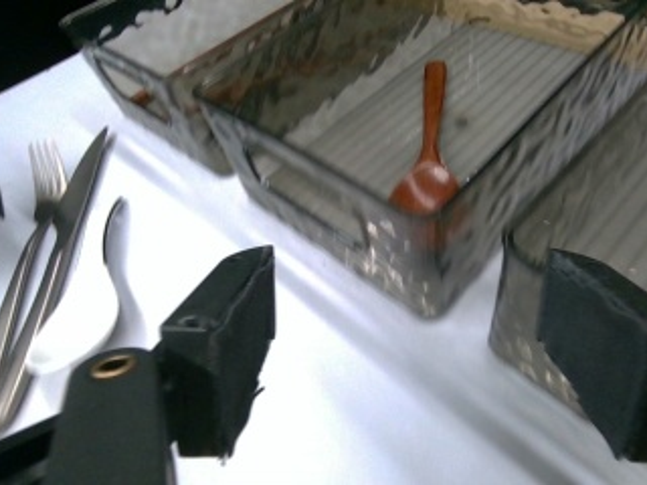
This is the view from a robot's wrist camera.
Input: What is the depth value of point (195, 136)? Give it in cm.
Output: 28.1 centimetres from the camera.
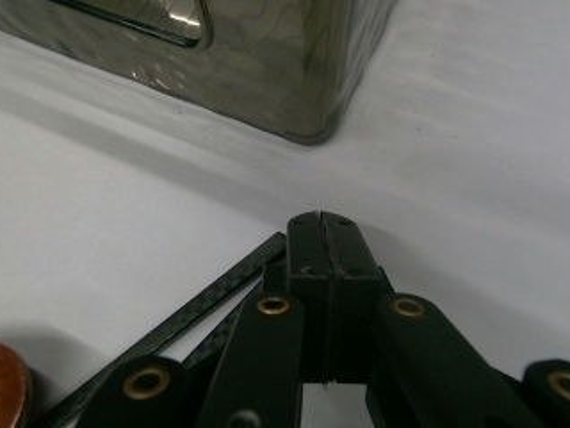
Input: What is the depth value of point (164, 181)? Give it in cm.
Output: 12.8 centimetres from the camera.
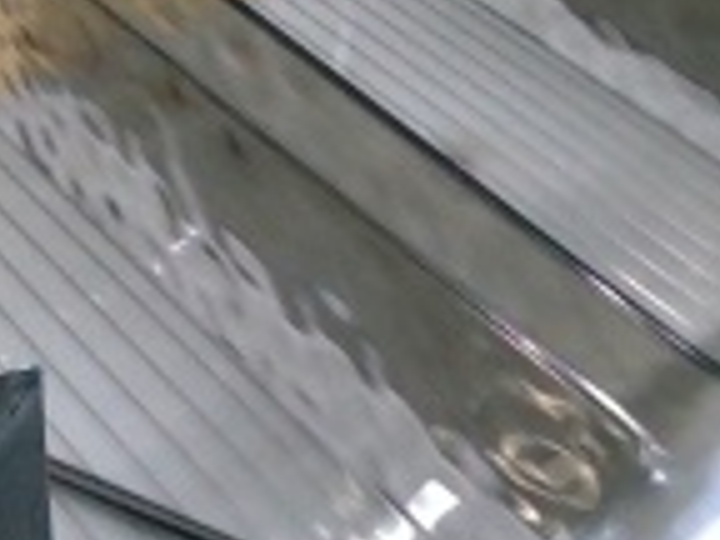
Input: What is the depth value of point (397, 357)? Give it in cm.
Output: 22.7 centimetres from the camera.
